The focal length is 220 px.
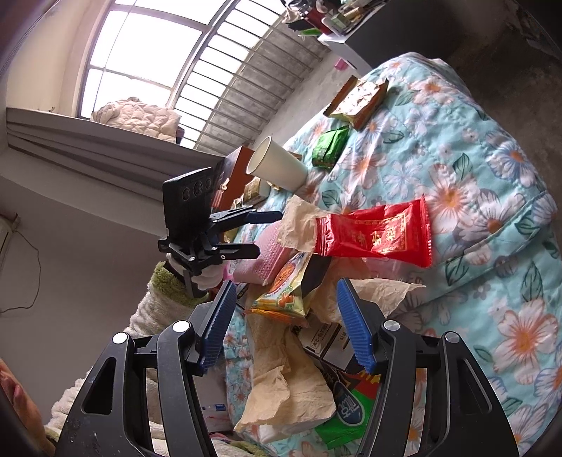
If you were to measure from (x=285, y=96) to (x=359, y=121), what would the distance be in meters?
1.97

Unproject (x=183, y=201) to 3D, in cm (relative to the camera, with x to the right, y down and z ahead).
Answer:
(-11.3, -3.2, 21.5)

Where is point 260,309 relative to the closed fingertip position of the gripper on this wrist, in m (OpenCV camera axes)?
(-0.024, 0.029, 0.043)

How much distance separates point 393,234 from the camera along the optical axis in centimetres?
16.4

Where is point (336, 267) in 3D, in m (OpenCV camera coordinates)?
(0.038, 0.028, 0.164)

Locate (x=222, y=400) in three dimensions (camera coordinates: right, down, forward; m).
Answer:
(-0.506, 1.306, 1.242)

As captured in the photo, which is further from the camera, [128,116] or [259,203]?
[128,116]

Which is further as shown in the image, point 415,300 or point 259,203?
point 259,203

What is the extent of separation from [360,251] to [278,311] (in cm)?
7.7

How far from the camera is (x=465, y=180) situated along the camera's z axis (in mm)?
135

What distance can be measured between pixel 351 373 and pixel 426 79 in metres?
0.33

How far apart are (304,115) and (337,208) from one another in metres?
1.56

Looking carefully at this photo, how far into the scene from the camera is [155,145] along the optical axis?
103.7cm

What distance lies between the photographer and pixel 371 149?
0.23 meters

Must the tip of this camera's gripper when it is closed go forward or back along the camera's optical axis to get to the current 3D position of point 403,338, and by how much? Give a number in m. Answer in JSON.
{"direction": "back", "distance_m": 0.066}

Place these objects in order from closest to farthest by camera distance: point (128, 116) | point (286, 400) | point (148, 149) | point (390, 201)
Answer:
point (286, 400) < point (390, 201) < point (148, 149) < point (128, 116)

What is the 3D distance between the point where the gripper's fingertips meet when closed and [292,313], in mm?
20

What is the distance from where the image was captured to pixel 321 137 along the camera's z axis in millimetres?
309

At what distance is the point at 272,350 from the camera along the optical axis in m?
0.18

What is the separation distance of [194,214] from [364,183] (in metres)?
0.20

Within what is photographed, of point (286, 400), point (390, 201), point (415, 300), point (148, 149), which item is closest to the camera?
point (286, 400)

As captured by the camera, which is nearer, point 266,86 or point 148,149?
point 148,149

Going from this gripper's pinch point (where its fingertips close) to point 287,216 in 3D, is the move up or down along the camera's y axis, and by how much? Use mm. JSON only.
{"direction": "up", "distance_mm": 49}

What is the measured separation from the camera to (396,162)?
19.9 centimetres

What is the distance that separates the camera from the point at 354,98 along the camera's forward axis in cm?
26.5

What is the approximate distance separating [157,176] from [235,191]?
64.1cm

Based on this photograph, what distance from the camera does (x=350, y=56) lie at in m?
0.66
